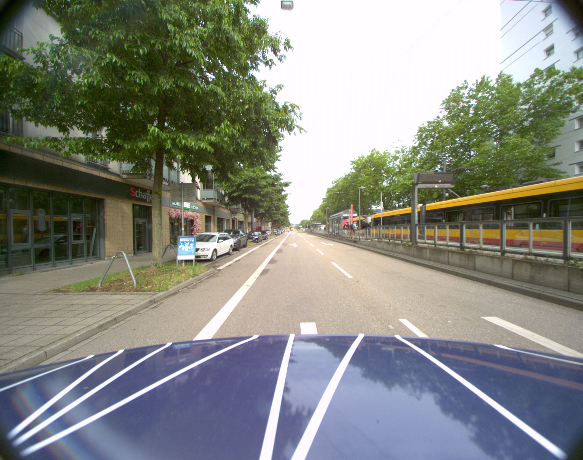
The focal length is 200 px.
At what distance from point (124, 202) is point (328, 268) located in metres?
11.2

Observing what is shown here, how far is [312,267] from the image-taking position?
899 cm

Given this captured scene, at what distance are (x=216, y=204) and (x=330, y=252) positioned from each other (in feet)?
44.9

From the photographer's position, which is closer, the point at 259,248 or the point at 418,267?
the point at 418,267

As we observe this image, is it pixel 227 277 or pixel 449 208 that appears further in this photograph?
pixel 449 208

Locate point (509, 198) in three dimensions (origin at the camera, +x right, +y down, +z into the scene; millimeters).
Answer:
(11193, -1732, 10559)

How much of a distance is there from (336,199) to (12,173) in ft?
190

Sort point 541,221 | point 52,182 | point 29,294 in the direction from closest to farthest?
point 29,294 < point 52,182 < point 541,221

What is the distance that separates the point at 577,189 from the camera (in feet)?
26.3

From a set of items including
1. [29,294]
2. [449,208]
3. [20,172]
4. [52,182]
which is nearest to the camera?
[29,294]

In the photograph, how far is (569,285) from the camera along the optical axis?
3.89 metres

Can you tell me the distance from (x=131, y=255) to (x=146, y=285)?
731 cm

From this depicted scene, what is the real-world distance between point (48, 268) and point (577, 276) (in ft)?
49.9

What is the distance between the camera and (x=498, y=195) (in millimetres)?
11139

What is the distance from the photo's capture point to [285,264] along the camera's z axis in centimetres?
1000

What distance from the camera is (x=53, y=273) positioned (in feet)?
25.2

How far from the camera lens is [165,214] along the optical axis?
14328 millimetres

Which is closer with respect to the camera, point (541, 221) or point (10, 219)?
point (10, 219)

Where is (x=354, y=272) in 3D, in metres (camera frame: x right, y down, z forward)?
(2.35, 1.51, 7.72)

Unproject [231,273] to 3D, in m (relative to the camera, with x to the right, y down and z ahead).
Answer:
(-2.46, 1.66, 8.25)

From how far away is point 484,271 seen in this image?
18.5ft

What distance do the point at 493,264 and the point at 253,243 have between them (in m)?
19.8

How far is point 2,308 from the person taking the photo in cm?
434
